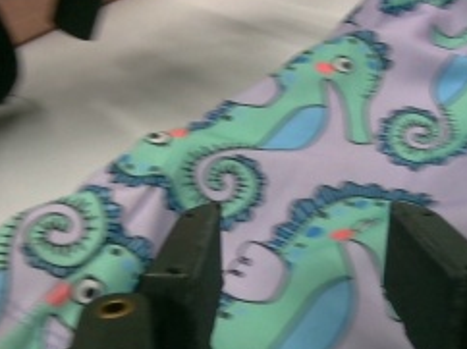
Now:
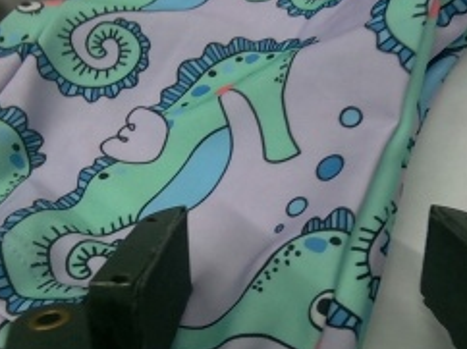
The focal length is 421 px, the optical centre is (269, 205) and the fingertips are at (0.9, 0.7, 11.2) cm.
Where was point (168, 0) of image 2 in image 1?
[281, 140]
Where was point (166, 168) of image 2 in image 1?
[288, 313]
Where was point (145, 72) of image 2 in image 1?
[259, 207]
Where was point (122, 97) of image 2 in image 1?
[236, 230]
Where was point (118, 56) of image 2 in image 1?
[235, 190]
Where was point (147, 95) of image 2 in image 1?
[260, 230]
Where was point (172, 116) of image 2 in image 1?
[292, 258]
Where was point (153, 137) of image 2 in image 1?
[269, 276]
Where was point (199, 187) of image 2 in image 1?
[322, 338]
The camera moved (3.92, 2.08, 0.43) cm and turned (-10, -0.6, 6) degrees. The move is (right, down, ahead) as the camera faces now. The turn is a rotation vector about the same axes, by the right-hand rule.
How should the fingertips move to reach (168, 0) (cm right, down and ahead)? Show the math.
In image 1: (281, 140)
Lens distortion: small
Without the rotation = (281, 140) rotated by (10, 0.6, -6) degrees = (275, 61)
Shift in x = 275 - 168 = 107 px
Pixels from centre = 275 - 269 = 6 px
Depth = (focal length · move right - pixels from centre · move ahead) / shift = (421 · 3.92 - 6 · 0.43) / 107 = (1650.32 - 2.58) / 107 = 1647.74 / 107 = 15.4 cm
Right of the camera = (x - centre x) · depth / focal length = (168 - 269) · 15.4 / 421 = -3.7 cm
Down from the camera = (y - centre y) · depth / focal length = (0 - 205) · 15.4 / 421 = -7.5 cm
Offset = (right, down, depth) - fingertips = (-3.7, -7.5, 15.4) - (0.9, 0.7, 11.2) = (-4.6, -8.2, 4.2) cm
Would the fingertips close on that exact spot? no
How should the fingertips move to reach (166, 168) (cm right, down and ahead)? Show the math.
In image 1: (288, 313)
Lens distortion: small
Without the rotation = (288, 313) rotated by (10, 0.6, -6) degrees = (299, 235)
Shift in x = 299 - 166 = 133 px
Pixels from centre = 299 - 269 = 30 px
Depth = (focal length · move right - pixels from centre · move ahead) / shift = (421 · 3.92 - 30 · 0.43) / 133 = (1650.32 - 12.9) / 133 = 1637.42 / 133 = 12.3 cm
Right of the camera = (x - centre x) · depth / focal length = (166 - 269) · 12.3 / 421 = -3.0 cm
Down from the camera = (y - centre y) · depth / focal length = (168 - 205) · 12.3 / 421 = -1.1 cm
Offset = (right, down, depth) - fingertips = (-3.0, -1.1, 12.3) - (0.9, 0.7, 11.2) = (-3.9, -1.8, 1.1) cm
Would the fingertips close on that exact spot? no
